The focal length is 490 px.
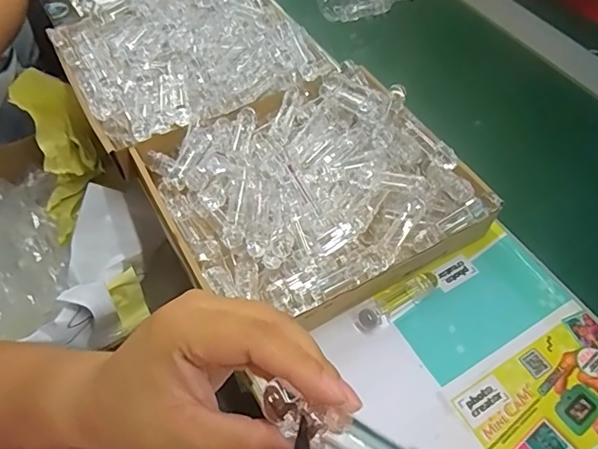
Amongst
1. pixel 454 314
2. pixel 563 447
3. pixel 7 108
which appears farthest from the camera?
pixel 7 108

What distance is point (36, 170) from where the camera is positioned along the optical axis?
0.793 m

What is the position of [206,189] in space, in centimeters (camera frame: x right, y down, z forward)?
(-9.7, -3.7, 52.0)

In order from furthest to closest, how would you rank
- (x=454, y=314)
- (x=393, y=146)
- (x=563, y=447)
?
1. (x=393, y=146)
2. (x=454, y=314)
3. (x=563, y=447)

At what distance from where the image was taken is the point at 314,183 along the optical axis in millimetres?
524

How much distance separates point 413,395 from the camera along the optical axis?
0.456 meters

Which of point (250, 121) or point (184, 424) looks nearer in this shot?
point (184, 424)

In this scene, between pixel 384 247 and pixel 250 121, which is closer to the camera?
pixel 384 247

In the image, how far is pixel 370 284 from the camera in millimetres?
478

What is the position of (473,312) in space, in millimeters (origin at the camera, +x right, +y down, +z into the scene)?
(180, 91, 505)

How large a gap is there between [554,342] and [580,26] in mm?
759

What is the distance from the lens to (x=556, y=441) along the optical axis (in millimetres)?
434

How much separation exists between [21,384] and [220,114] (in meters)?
0.380

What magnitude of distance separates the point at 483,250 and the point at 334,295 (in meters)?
0.203

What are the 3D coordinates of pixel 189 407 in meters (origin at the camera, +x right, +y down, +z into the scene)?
(-0.046, 0.077, 0.208)

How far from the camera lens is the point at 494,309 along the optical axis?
50.7 centimetres

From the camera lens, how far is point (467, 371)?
0.468 meters

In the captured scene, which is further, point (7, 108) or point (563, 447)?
point (7, 108)

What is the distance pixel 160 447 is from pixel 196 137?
1.267ft

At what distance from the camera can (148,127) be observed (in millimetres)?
570

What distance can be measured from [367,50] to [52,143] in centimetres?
54.8

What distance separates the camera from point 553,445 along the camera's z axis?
0.433m

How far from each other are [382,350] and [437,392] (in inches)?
2.44
